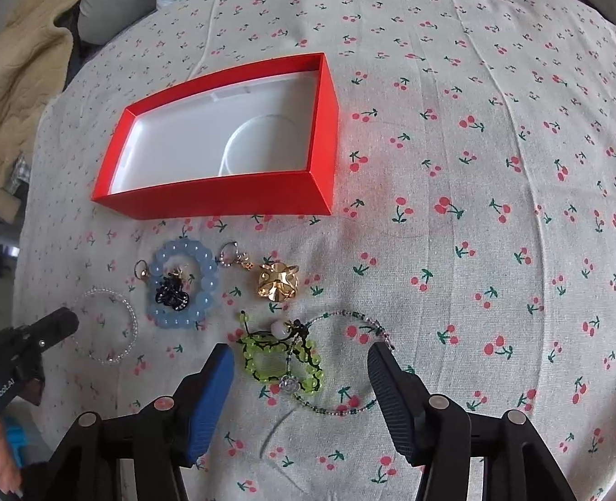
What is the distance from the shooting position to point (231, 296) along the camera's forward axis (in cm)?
17.6

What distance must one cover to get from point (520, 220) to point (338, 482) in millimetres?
190

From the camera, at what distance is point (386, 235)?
16.0 centimetres

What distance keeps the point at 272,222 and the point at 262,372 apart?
9.6 cm

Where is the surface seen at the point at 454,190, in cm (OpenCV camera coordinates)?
(9.1, -3.9, 15.6)

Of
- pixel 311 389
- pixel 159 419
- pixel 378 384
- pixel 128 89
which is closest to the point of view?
pixel 159 419

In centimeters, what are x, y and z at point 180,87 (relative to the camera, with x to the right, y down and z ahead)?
(-9.6, -12.8, 17.4)

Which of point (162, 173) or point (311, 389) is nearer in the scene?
point (311, 389)

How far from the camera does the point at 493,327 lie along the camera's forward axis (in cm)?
12.7

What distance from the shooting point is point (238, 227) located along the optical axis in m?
0.191

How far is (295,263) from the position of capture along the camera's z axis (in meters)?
0.172

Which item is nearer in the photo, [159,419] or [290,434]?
[159,419]

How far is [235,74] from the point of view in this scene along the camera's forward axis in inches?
6.51

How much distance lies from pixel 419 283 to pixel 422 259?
0.54 inches

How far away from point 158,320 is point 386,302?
16.4cm

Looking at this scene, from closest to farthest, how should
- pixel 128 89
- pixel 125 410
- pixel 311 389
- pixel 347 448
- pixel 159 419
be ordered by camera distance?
pixel 159 419
pixel 347 448
pixel 311 389
pixel 125 410
pixel 128 89

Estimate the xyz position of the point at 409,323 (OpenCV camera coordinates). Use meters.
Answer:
(0.055, 0.039, 0.141)

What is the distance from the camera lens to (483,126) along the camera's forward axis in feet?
0.527

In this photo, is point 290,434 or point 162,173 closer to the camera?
point 290,434

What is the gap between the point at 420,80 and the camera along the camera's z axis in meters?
0.179

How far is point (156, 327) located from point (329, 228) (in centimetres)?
14.7

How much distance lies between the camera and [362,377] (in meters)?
0.141

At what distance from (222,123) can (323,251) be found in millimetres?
113
